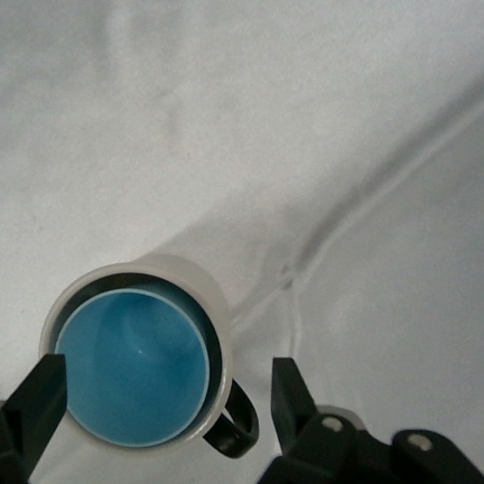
Prompt: How far are the tips of the gripper jaws from the blue cup at pixel (132, 366)? Reply in plain English.
Response: Roughly 7.6 cm.

